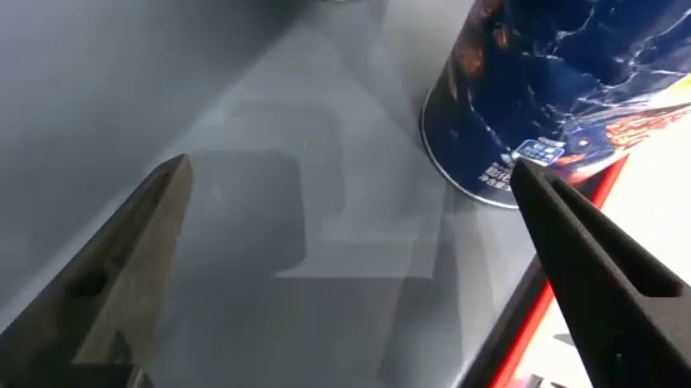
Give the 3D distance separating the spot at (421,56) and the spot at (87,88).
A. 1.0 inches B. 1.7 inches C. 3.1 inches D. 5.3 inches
D.
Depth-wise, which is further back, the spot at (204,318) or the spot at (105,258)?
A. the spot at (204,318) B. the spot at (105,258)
A.
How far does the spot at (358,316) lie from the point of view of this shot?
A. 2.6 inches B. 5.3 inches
B.
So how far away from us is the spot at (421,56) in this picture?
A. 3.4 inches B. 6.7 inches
B.
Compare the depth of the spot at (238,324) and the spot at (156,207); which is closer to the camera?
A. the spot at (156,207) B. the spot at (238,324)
A.
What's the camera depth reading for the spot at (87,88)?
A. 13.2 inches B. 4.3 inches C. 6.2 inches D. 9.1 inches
C.
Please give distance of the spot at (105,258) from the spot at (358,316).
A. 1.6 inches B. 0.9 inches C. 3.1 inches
C.
